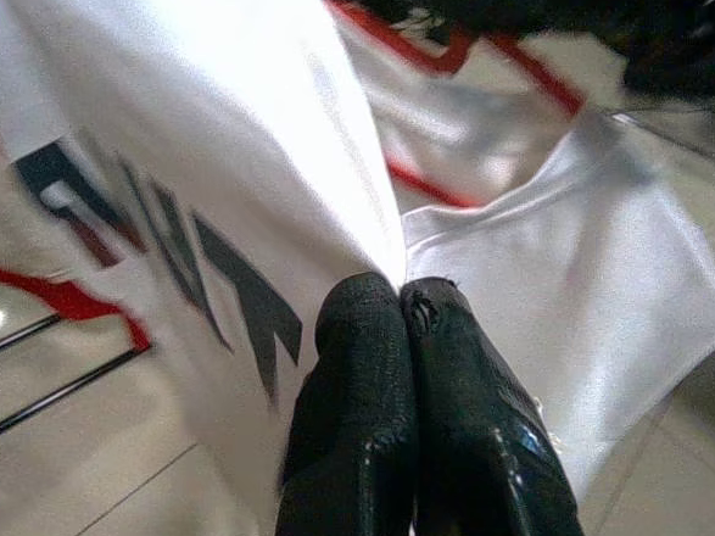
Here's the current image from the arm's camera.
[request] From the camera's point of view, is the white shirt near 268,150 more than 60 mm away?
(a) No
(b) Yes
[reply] b
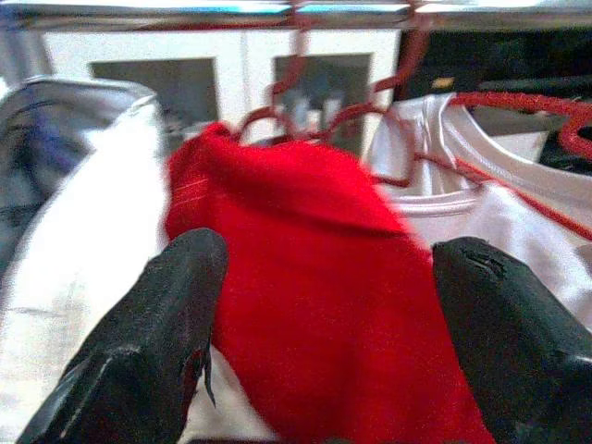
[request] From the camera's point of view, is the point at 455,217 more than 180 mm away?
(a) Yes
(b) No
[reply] a
